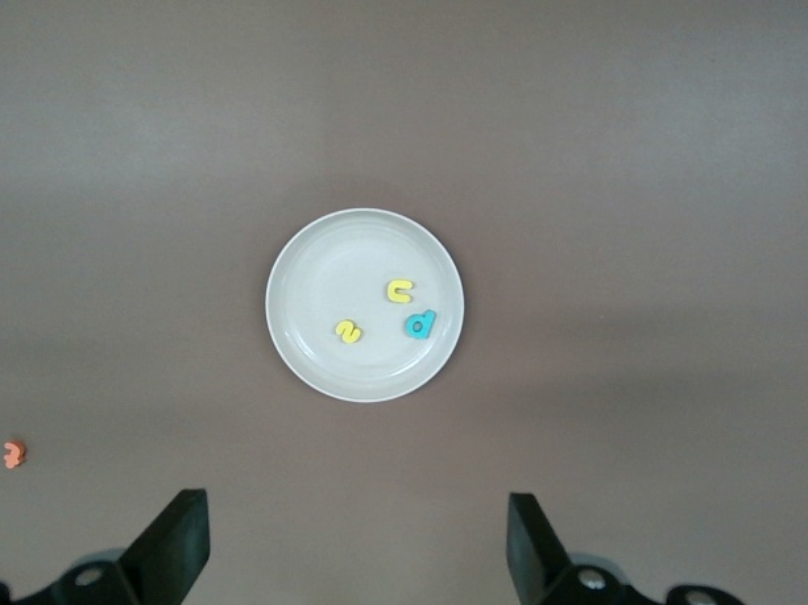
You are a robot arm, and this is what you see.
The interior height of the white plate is 1.6 cm.
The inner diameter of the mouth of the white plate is 18.9 cm.
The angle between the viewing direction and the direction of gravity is 11 degrees.
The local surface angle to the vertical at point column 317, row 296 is 87 degrees.
